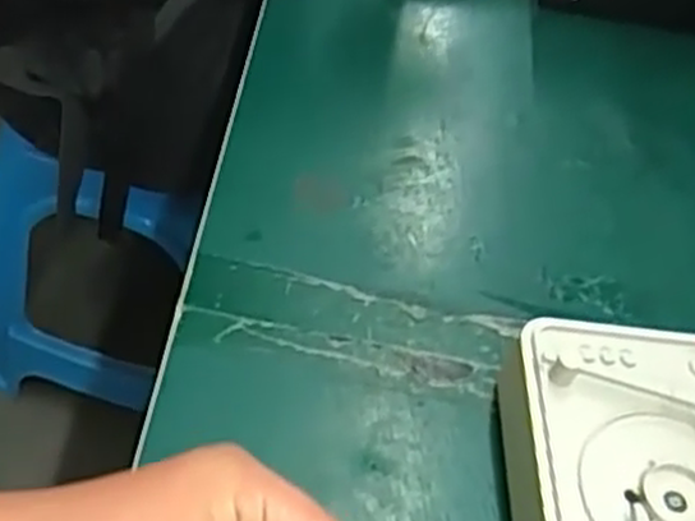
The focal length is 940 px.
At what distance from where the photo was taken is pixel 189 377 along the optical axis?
457mm

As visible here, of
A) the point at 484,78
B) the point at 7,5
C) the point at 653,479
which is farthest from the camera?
the point at 7,5

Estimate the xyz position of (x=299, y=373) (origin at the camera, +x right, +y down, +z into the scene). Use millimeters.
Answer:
(-24, 54, 462)

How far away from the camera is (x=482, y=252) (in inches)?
20.69

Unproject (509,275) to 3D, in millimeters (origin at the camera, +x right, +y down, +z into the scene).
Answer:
(83, 7, 515)

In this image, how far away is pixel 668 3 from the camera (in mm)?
647

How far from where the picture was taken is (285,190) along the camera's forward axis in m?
0.54

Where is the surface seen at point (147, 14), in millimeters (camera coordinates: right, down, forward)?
(-163, -202, 747)

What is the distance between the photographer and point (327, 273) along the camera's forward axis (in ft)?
1.64

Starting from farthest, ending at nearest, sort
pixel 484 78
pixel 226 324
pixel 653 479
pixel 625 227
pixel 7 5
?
pixel 7 5 → pixel 484 78 → pixel 625 227 → pixel 226 324 → pixel 653 479

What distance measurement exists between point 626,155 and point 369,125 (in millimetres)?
150

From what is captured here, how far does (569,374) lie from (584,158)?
18.5 centimetres

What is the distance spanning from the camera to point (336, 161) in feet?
1.84

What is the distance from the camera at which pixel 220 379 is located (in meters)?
0.46

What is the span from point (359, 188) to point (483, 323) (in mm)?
107

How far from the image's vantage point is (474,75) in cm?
61.5

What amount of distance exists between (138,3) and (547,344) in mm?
467

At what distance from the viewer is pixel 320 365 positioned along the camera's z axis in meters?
0.47

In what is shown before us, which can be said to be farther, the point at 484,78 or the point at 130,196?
the point at 130,196

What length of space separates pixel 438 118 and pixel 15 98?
393mm

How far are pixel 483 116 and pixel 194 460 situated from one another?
340 millimetres

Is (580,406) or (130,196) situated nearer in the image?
(580,406)
